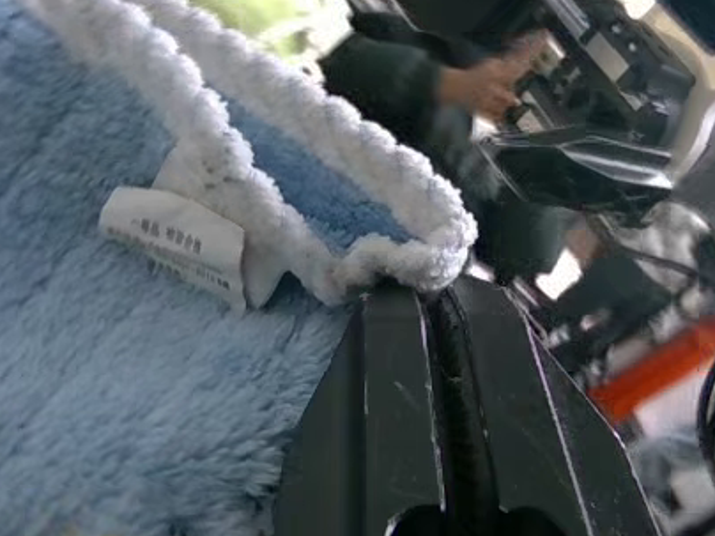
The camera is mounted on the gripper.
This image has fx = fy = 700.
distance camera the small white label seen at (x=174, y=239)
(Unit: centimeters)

That's 10.0 centimeters.

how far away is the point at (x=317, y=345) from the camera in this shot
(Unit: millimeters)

It's 92 millimeters away.

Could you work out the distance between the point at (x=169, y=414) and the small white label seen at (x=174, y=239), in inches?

Roughly 1.0 inches in a straight line.

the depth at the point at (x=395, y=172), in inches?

About 3.6 inches.

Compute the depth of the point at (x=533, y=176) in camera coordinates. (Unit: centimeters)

I'd estimate 19.8 centimeters.

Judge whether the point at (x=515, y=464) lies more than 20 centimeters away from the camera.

Nope

